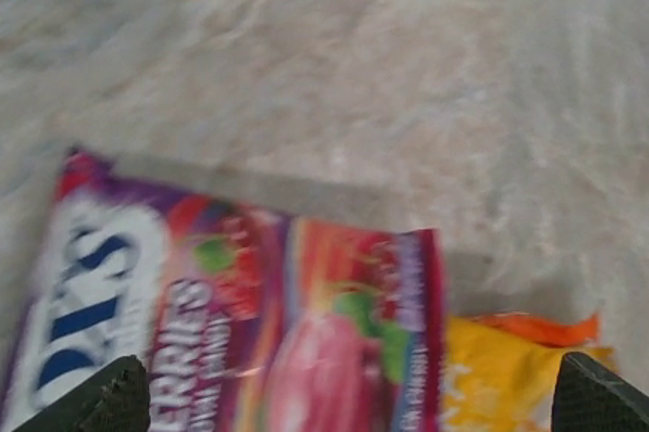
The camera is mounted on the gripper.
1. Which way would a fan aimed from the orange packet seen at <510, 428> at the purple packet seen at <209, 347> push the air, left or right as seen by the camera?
left
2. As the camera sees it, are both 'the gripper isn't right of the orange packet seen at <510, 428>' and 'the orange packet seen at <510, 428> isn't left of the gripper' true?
yes
